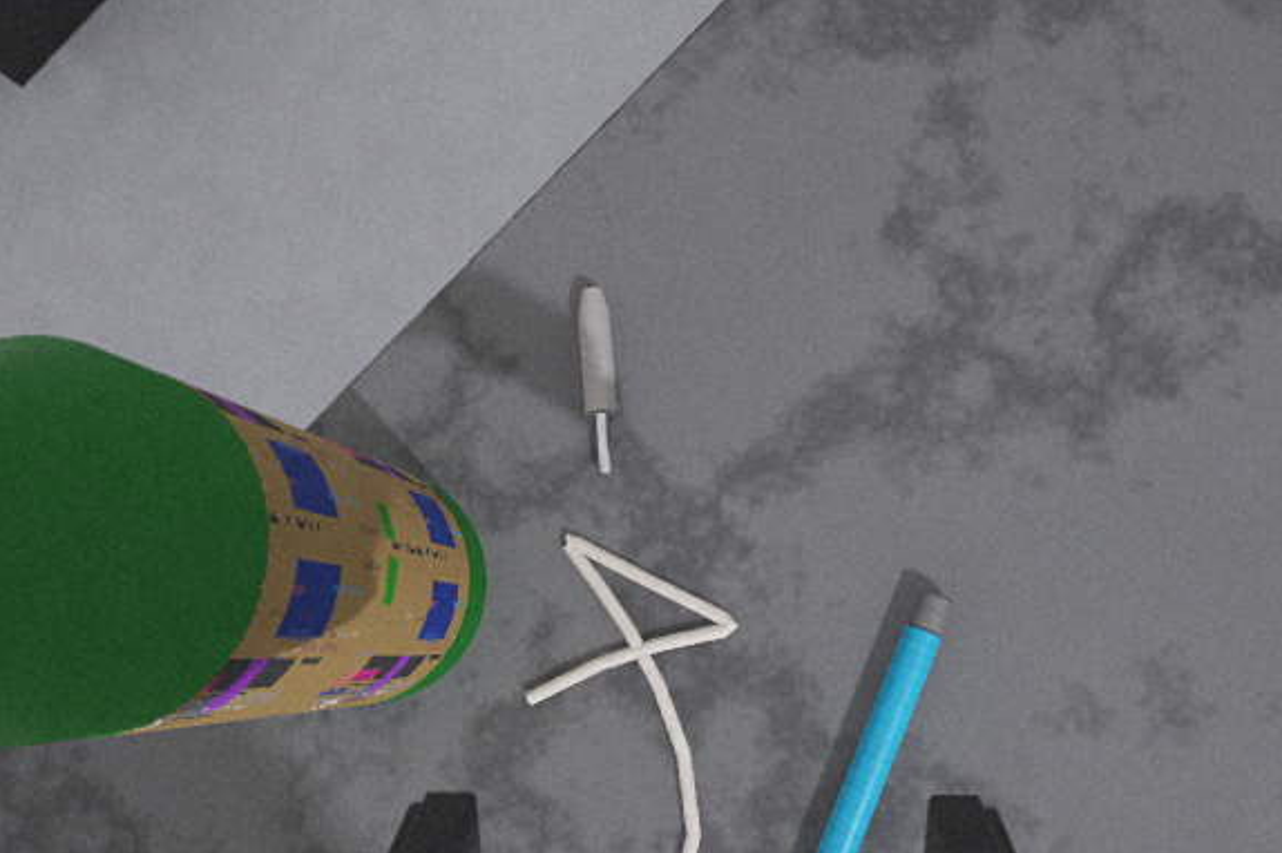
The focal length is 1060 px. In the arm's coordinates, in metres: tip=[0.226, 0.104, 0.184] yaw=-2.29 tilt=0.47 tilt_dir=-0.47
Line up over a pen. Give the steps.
Pen: pixel (869, 769)
Where the gripper would land: (758, 749)
Error right in the picture ≈ 0.030 m
Error up in the picture ≈ -0.003 m
Picture right, in the arm's axes = (cos(yaw), sin(yaw)) = (cos(-2.29), sin(-2.29)) = (-0.659, -0.752)
Picture up, in the arm's axes = (-sin(yaw), cos(yaw)) = (0.752, -0.659)
Move = error right × picture right + error up × picture up = 0.030 × (-0.659, -0.752) + (-0.003) × (0.752, -0.659) = (-0.022, -0.021) m
New position = tip + move = (0.226, 0.104) + (-0.022, -0.021) = (0.204, 0.083) m
Distance to move = √((-0.022)² + (-0.021)²) = 0.030 m
Lined up before moving (within 0.02 m)? 0.030 ≥ 0.02, so no
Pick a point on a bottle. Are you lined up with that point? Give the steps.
Bottle: pixel (184, 557)
Where the gripper would land: (758, 749)
Error right in the picture ≈ -0.081 m
Error up in the picture ≈ 0.042 m
Picture right, in the arm's axes = (cos(yaw), sin(yaw)) = (cos(-2.29), sin(-2.29)) = (-0.659, -0.752)
Picture up, in the arm's axes = (-sin(yaw), cos(yaw)) = (0.752, -0.659)
Move = error right × picture right + error up × picture up = -0.081 × (-0.659, -0.752) + 0.042 × (0.752, -0.659) = (0.085, 0.033) m
New position = tip + move = (0.226, 0.104) + (0.085, 0.033) = (0.311, 0.137) m
Distance to move = √(0.085² + 0.033²) = 0.091 m
Lined up (within 0.02 m)? 0.091 ≥ 0.02, so no
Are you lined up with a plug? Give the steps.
Plug: pixel (597, 369)
Where the gripper would land: (758, 749)
Error right in the picture ≈ -0.045 m
Error up in the picture ≈ 0.107 m
Picture right, in the arm's axes = (cos(yaw), sin(yaw)) = (cos(-2.29), sin(-2.29)) = (-0.659, -0.752)
Picture up, in the arm's axes = (-sin(yaw), cos(yaw)) = (0.752, -0.659)
Move = error right × picture right + error up × picture up = -0.045 × (-0.659, -0.752) + 0.107 × (0.752, -0.659) = (0.110, -0.037) m
New position = tip + move = (0.226, 0.104) + (0.110, -0.037) = (0.336, 0.067) m
Distance to move = √(0.110² + (-0.037)²) = 0.116 m
Lined up (within 0.02 m)? 0.116 ≥ 0.02, so no
